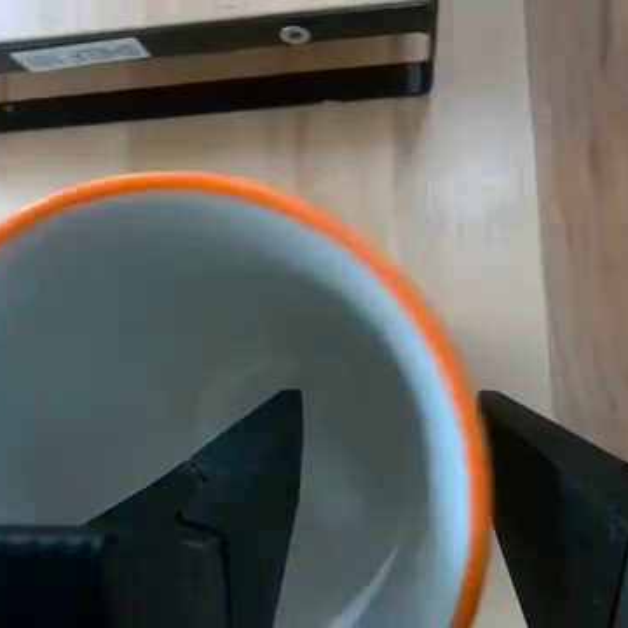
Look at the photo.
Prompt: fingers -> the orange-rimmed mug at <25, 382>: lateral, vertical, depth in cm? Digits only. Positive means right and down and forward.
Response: [-6.9, -0.9, -0.3]

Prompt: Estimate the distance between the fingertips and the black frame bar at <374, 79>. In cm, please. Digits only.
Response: 11.9

